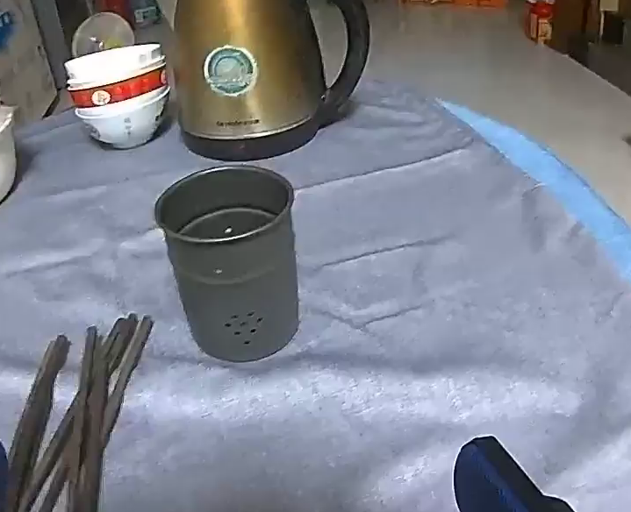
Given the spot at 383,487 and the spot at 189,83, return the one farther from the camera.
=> The spot at 189,83
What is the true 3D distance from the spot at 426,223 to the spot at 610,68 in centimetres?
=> 267.5 centimetres
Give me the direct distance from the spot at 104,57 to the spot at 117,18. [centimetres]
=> 217.2 centimetres
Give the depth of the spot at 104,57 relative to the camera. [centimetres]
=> 55.4 centimetres
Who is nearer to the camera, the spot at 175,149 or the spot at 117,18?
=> The spot at 175,149
